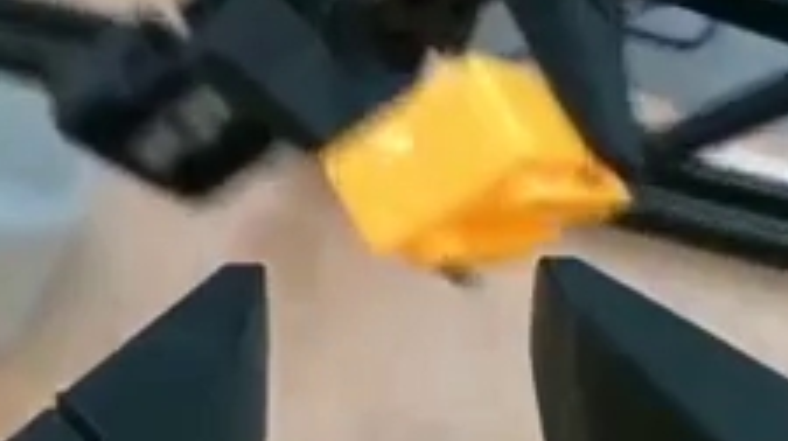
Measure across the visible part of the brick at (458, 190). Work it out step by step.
Physical span ≈ 4.0 cm
Edges: (377, 252), (561, 113)
Apparent span = √((561 − 377)² + (252 − 113)²) = 231 px
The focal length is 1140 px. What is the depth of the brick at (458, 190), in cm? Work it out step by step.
Distance from the camera = focal length × physical span ÷ apparent span = 1140 × 4.0 ÷ 231 = 19.7 cm
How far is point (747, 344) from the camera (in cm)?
62.1
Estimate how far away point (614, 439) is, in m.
0.08
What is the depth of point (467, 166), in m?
0.19
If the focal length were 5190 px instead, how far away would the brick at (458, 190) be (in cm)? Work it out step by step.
Distance from the camera = focal length × physical span ÷ apparent span = 5190 × 4.0 ÷ 231 = 89.9 cm
